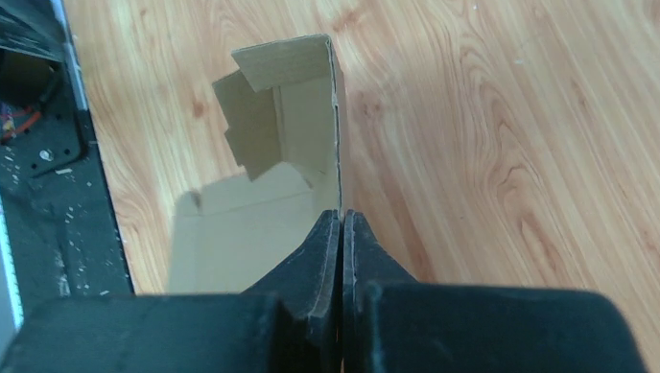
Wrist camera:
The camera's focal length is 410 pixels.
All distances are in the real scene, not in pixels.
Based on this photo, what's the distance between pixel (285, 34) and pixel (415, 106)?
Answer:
15 cm.
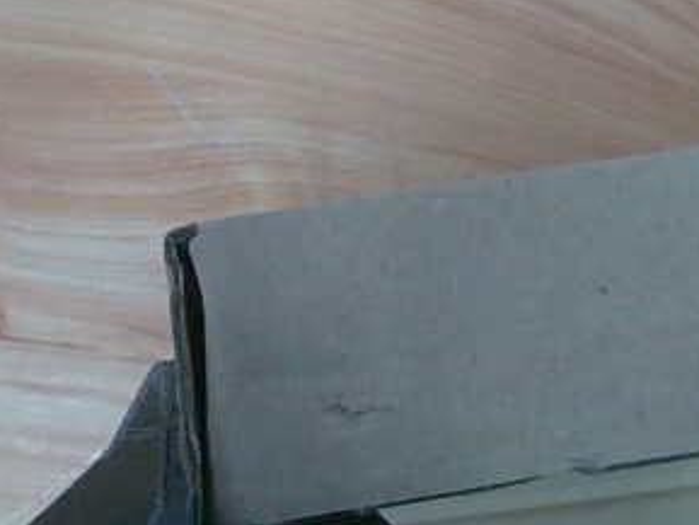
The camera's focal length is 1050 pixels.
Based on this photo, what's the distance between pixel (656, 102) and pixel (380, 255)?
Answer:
16 cm.
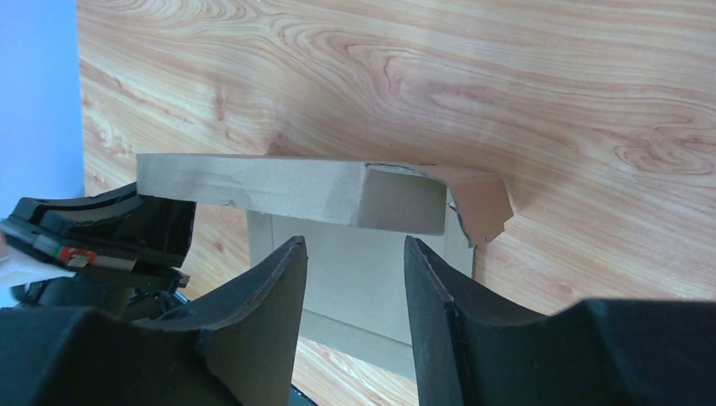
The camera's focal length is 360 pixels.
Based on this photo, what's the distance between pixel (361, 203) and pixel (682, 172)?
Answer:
19 cm.
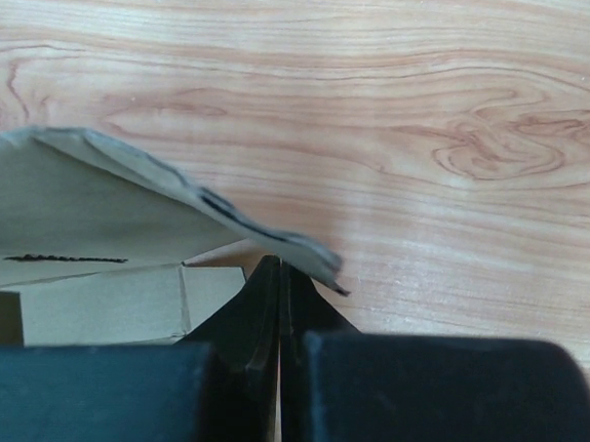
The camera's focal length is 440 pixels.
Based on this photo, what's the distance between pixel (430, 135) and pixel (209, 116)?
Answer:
8 cm.
